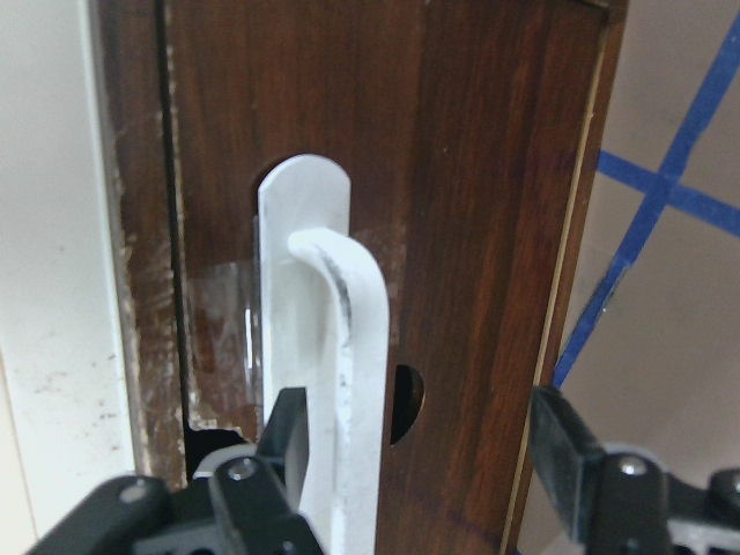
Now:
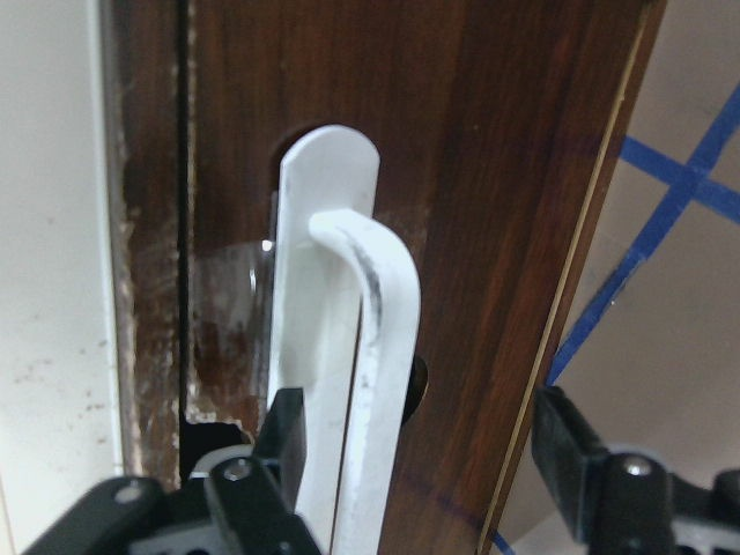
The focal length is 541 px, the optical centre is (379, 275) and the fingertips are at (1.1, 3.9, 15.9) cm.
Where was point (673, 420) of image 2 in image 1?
[670, 421]
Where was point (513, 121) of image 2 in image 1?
[482, 143]
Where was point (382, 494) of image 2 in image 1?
[372, 490]
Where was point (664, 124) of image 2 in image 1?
[633, 136]
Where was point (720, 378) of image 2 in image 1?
[711, 377]
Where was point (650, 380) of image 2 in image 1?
[645, 383]
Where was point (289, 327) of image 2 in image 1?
[278, 338]
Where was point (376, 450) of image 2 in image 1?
[360, 447]
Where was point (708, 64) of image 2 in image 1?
[668, 78]
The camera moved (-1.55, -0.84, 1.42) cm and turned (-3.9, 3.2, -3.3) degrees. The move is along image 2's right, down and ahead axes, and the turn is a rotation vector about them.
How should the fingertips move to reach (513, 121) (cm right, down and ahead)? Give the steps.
Same point in image 1: (482, 143)
Lens distortion: small
Without the rotation = (482, 143) rotated by (3.9, -3.2, 3.3) degrees = (461, 110)
Disparity in x = 461 - 513 = -52 px
Pixels from centre = 461 - 379 = 82 px
Depth = (focal length * move right - pixels from centre * move ahead) / disparity = (541 * (-1.55) - 82 * 1.42) / (-52) = (-838.55 - 116.44) / (-52) = -954.99 / (-52) = 18.4 cm
Right of the camera = (x - centre x) * depth / focal length = (513 - 379) * 18.4 / 541 = 4.6 cm
Down from the camera = (y - centre y) * depth / focal length = (121 - 275) * 18.4 / 541 = -5.2 cm
Offset = (right, down, depth) - fingertips = (4.6, -5.2, 18.4) - (1.1, 3.9, 15.9) = (3.5, -9.1, 2.5) cm
Is that point where the fingertips would close? no
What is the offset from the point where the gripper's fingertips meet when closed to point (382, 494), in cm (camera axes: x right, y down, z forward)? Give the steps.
Same point in image 1: (372, 490)
Lens distortion: small
Without the rotation = (372, 490) rotated by (3.9, -3.2, 3.3) degrees = (331, 447)
Disparity in x = 331 - 382 = -51 px
Pixels from centre = 331 - 379 = -48 px
Depth = (focal length * move right - pixels from centre * move ahead) / disparity = (541 * (-1.55) - (-48) * 1.42) / (-51) = (-838.55 - (-68.16)) / (-51) = -770.39 / (-51) = 15.1 cm
Right of the camera = (x - centre x) * depth / focal length = (382 - 379) * 15.1 / 541 = 0.1 cm
Down from the camera = (y - centre y) * depth / focal length = (494 - 275) * 15.1 / 541 = 6.1 cm
Offset = (right, down, depth) - fingertips = (0.1, 6.1, 15.1) - (1.1, 3.9, 15.9) = (-1.0, 2.2, -0.8) cm
Is that point where the fingertips would close? no
